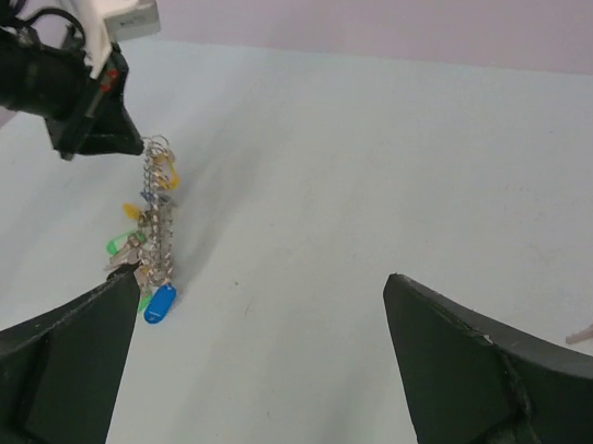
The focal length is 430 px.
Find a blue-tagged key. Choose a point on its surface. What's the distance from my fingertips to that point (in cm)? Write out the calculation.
Where the fingertips would meet: at (260, 284), depth ≈ 14.9 cm
Blue-tagged key: at (161, 303), depth ≈ 46.6 cm
Forward = object depth − fingertip depth = 46.6 − 14.9 = 31.7 cm
Right of the fingertips ≈ -11.1 cm
Down from the fingertips ≈ 5.7 cm
Total distance = √(forward² + right² + down²) = √(31.7² + (-11.1)² + 5.7²) = 34.1 cm
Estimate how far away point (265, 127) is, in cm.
63.4
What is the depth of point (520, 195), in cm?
48.3
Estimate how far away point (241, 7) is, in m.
0.721
